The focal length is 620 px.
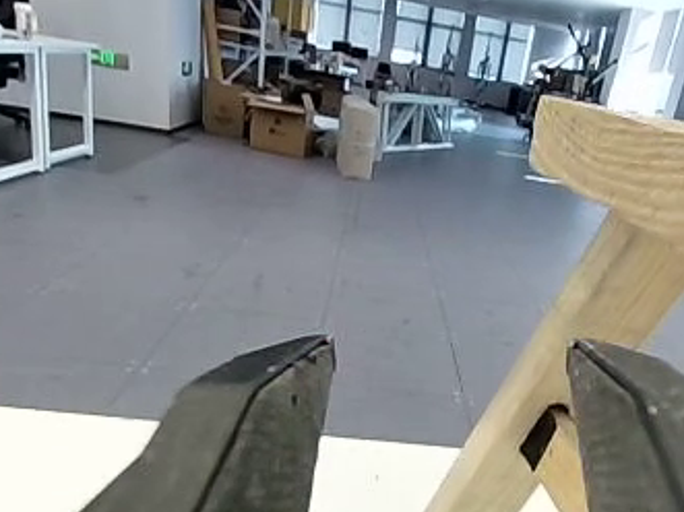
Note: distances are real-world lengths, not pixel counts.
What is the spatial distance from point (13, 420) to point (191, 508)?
0.40 meters

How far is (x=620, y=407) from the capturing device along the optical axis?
0.234 feet

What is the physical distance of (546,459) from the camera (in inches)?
8.17

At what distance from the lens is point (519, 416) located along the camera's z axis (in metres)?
0.24

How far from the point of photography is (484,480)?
0.27 meters

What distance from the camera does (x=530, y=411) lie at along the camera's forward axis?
0.753ft

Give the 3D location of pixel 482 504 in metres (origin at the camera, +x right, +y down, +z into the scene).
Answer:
(0.064, 0.115, 0.273)

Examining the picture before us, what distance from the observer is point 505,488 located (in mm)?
266

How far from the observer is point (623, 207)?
0.490ft

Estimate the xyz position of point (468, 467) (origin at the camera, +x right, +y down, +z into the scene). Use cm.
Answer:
(5.6, 9.6, 27.1)

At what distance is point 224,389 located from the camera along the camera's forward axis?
0.251 feet

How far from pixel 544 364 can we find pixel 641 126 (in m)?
0.10

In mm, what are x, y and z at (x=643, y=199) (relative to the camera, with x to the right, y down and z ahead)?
(69, -14, 137)

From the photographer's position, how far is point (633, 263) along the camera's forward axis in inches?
7.23
